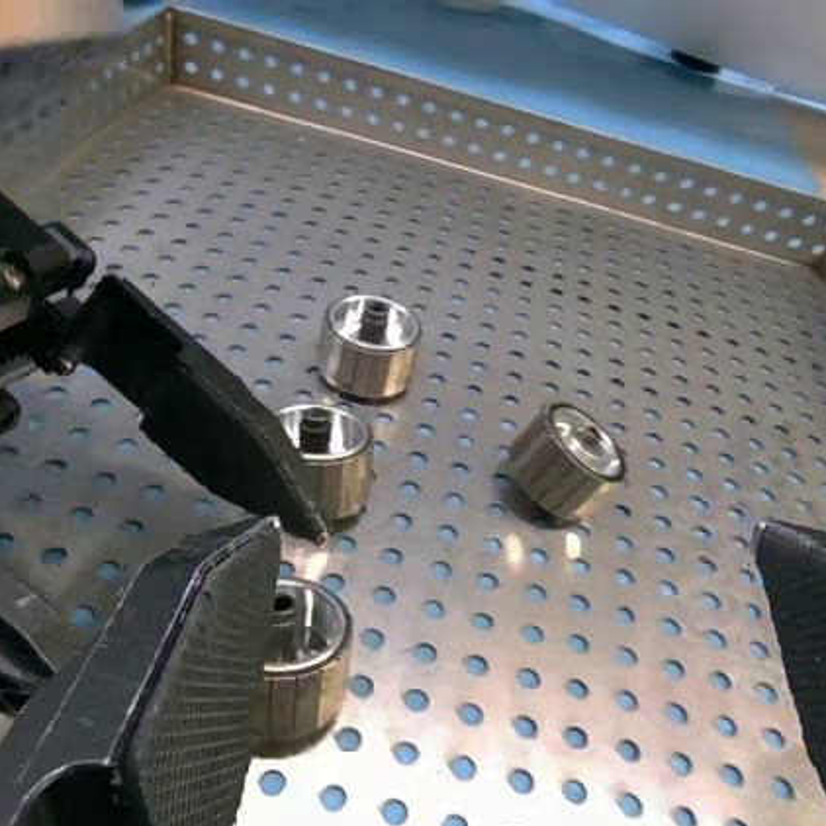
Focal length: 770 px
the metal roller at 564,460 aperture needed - 0.03 metres.
